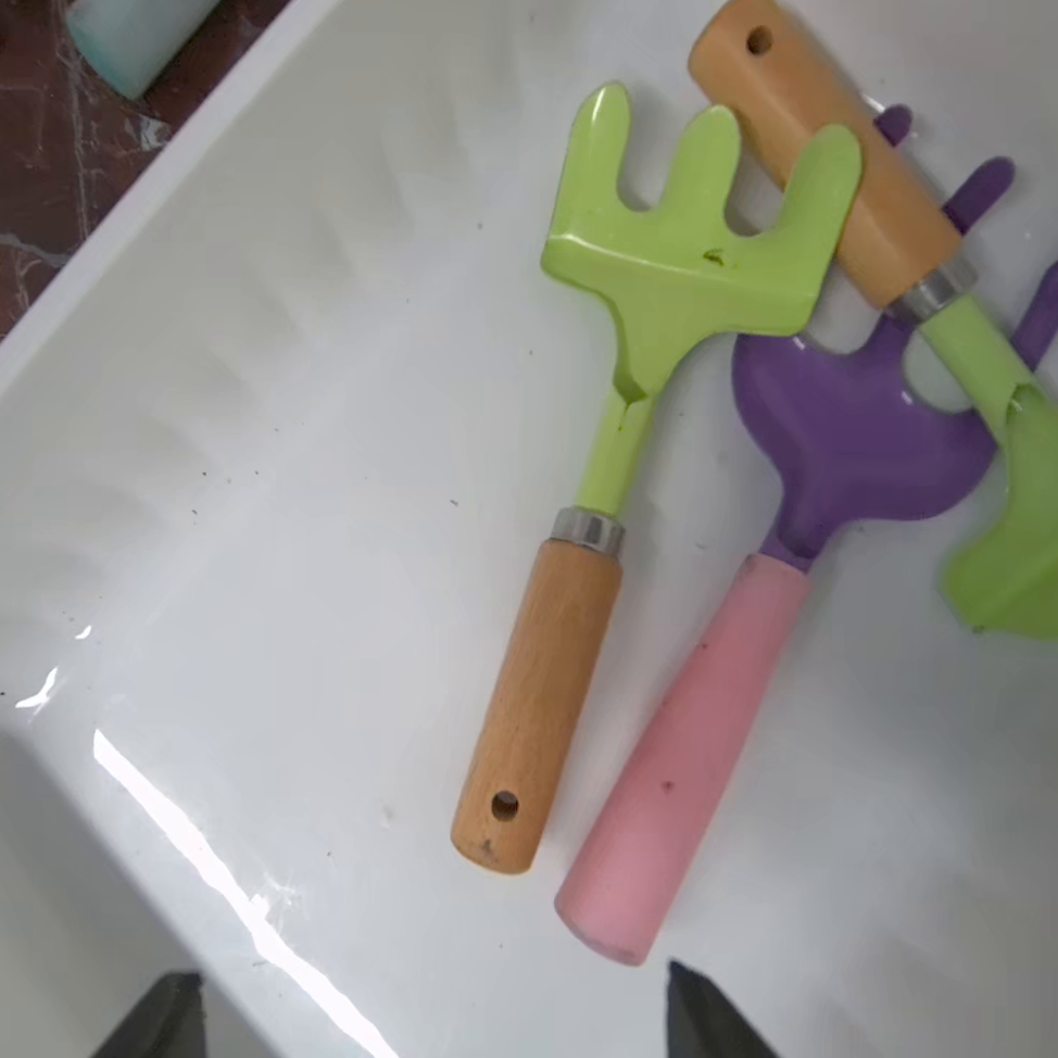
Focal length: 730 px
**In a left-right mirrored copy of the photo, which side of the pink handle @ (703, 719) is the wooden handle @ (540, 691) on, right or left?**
Right

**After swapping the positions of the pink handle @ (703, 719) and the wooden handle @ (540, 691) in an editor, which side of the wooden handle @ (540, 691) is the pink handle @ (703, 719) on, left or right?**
Left

